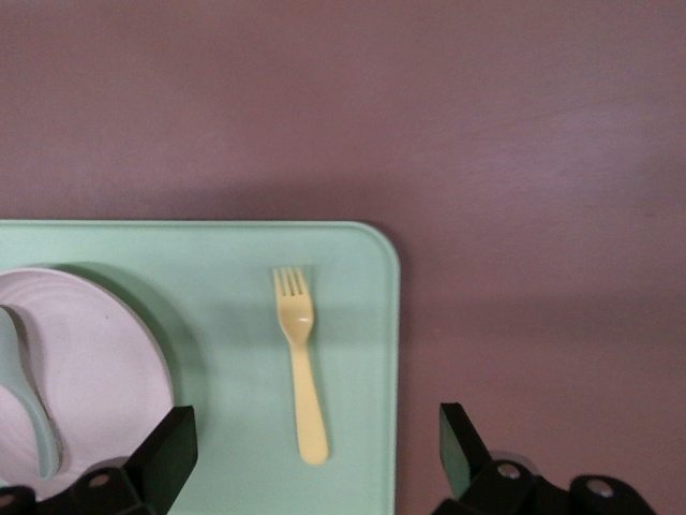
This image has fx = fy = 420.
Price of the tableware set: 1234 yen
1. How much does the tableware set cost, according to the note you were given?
1234 yen
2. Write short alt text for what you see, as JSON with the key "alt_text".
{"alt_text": "A pale green tray on a brownish-pink surface, holding a pale pink plate with a grey-green utensil on it and a yellow fork beside it, with black gripper fingers at the bottom."}
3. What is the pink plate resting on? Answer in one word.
Tray
4. Depth of the fork at column 301, row 359 from the viewer in cm? Just the number.
30.4
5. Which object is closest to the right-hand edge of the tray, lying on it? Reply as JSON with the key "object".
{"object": "fork"}
